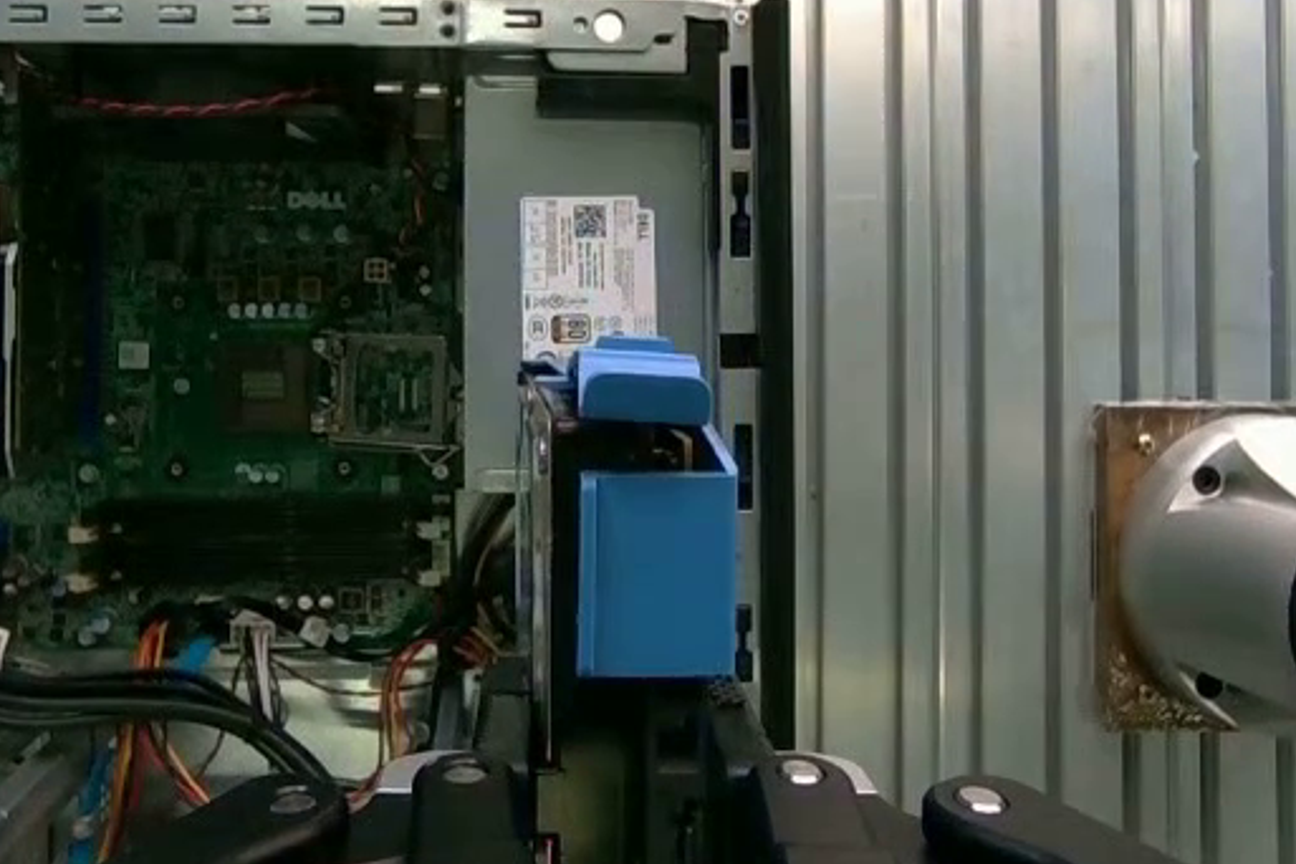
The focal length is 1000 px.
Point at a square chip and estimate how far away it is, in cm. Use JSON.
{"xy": [264, 380], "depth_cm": 44.7}
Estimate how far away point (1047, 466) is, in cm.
48.5
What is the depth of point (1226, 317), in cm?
49.2
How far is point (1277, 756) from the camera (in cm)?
48.7
